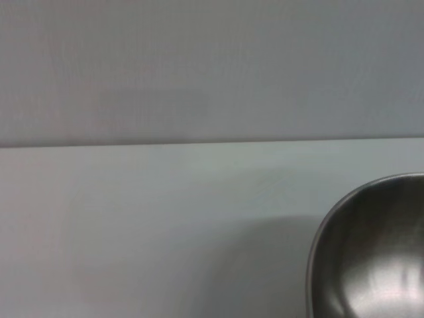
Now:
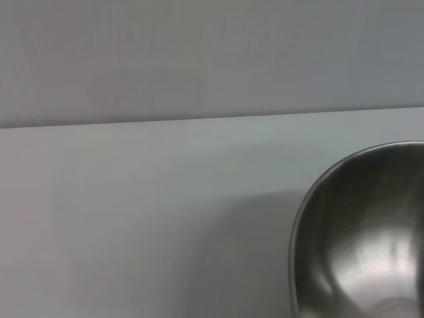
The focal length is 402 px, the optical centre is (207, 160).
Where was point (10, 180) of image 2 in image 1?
[33, 197]
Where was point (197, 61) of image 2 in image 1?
[216, 89]
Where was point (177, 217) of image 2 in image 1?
[192, 238]
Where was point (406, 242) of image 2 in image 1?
[416, 270]
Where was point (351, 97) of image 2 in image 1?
[362, 125]
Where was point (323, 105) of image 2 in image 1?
[335, 132]
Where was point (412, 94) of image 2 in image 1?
[422, 124]
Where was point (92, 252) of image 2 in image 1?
[110, 270]
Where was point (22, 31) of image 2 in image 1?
[53, 57]
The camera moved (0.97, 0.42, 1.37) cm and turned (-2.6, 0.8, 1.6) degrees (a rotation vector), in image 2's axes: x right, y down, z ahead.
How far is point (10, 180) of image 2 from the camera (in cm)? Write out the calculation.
Same point in image 1: (33, 197)
Lens distortion: small
With the camera's turn undone = (33, 197) rotated by (2.6, -0.8, -1.6) degrees = (28, 184)
Shift in x = 28 - 10 = 18 px
Pixels from centre = 28 - 207 = -179 px
Depth = (focal length × move right - pixels from centre × move ahead) / shift = (402 × 0.97 - (-179) × 1.37) / 18 = (389.94 - (-245.23)) / 18 = 635.17 / 18 = 35.3 cm
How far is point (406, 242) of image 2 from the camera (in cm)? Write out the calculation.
Same point in image 1: (416, 270)
Lens distortion: small
With the camera's turn undone = (416, 270) rotated by (2.6, -0.8, -1.6) degrees = (409, 244)
Shift in x = 409 - 406 = 3 px, too small to triangulate
Estimated depth ≈ 30.1 cm
